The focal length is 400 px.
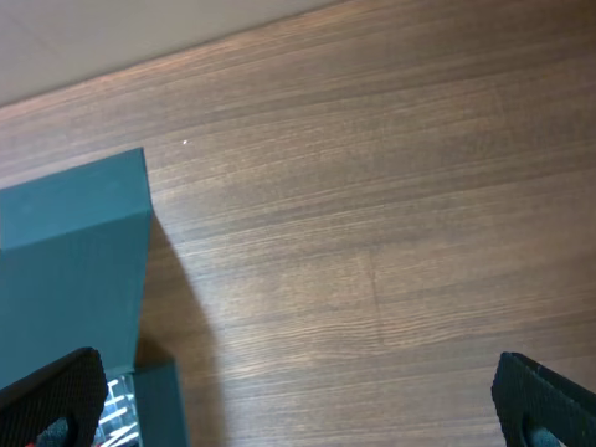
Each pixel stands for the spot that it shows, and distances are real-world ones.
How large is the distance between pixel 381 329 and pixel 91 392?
342mm

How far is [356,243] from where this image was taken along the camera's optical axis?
0.416 metres

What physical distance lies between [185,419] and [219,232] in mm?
196

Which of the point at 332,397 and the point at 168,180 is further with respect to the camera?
the point at 168,180

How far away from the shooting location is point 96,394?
0.301 ft

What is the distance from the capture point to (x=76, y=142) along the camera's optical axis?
490 millimetres

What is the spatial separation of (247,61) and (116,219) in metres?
0.239

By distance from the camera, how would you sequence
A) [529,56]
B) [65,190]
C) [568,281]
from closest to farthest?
[568,281], [529,56], [65,190]

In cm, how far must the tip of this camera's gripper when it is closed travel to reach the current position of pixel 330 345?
32.3

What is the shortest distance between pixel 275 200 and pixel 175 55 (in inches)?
8.78

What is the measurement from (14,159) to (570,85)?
0.644 metres

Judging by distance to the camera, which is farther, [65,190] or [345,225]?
[65,190]

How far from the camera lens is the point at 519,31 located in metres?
0.423

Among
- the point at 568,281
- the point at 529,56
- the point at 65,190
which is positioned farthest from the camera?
the point at 65,190

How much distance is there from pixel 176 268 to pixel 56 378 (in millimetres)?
376

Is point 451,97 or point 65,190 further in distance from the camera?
point 65,190

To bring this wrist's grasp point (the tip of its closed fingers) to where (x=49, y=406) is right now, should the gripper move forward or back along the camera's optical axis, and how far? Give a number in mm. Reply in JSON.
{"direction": "back", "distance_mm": 21}

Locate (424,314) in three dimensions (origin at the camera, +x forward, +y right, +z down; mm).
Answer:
(394, 124, 90)

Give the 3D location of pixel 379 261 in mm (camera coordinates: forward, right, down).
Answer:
(409, 83, 38)

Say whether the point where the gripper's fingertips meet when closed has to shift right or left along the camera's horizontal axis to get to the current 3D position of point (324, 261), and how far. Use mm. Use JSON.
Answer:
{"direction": "right", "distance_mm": 27}

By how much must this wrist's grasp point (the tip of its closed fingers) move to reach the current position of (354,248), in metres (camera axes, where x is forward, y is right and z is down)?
(0.320, 0.058, -0.008)

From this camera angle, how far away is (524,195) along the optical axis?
397mm

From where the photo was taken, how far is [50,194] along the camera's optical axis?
48.4 cm

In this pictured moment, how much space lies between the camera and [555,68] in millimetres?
411

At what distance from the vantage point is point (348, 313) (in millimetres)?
406

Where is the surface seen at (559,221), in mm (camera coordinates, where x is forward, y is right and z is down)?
(387, 254, -2)

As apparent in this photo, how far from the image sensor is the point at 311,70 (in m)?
0.455
